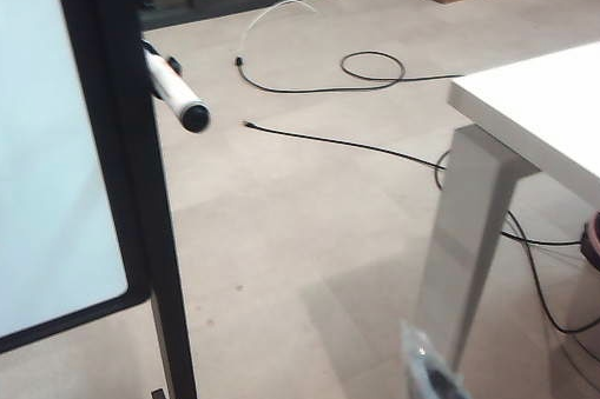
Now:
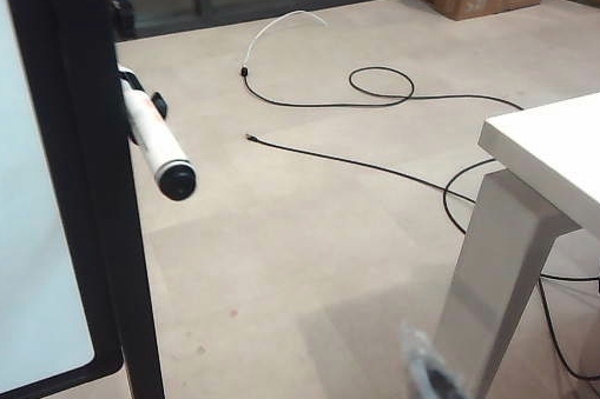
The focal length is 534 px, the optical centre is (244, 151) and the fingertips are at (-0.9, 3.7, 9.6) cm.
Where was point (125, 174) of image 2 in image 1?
[150, 123]
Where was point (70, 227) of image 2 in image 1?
[107, 170]
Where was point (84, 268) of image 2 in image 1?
[119, 207]
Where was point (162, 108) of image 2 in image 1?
[177, 68]
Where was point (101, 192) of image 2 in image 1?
[132, 138]
